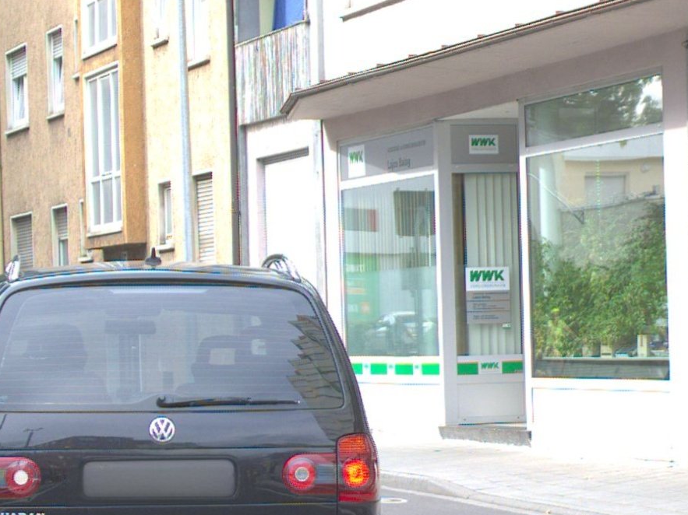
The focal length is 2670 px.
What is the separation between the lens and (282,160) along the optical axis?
114 feet

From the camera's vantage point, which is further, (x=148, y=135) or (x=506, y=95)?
(x=148, y=135)

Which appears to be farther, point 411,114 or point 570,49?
point 411,114

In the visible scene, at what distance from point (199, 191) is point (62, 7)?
30.9 ft

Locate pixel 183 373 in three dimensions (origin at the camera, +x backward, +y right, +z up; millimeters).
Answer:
(-9313, -559, -403)

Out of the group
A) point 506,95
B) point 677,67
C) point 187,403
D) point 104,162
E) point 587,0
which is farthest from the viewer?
point 104,162

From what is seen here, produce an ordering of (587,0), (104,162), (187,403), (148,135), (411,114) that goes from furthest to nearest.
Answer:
(104,162)
(148,135)
(411,114)
(587,0)
(187,403)

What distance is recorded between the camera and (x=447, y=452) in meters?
27.8

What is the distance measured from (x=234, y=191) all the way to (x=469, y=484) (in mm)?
14545

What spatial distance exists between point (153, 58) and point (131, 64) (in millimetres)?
1001

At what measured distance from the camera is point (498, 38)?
27.5 metres

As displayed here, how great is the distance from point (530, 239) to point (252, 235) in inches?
245

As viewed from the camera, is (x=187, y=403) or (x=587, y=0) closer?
(x=187, y=403)

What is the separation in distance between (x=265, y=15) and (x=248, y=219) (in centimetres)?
278

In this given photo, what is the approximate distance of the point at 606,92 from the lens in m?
24.8

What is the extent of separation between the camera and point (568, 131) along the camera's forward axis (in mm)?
25896

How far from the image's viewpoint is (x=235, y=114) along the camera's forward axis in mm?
36467

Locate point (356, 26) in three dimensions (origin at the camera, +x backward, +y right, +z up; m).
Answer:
(-31.84, 0.15, 2.74)

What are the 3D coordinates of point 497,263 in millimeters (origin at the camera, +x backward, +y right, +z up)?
(-28618, 1646, -64)

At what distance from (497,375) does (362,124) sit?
424 centimetres

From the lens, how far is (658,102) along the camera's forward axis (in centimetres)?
2376

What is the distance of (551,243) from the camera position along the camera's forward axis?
85.5ft

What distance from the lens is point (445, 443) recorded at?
29.1 meters
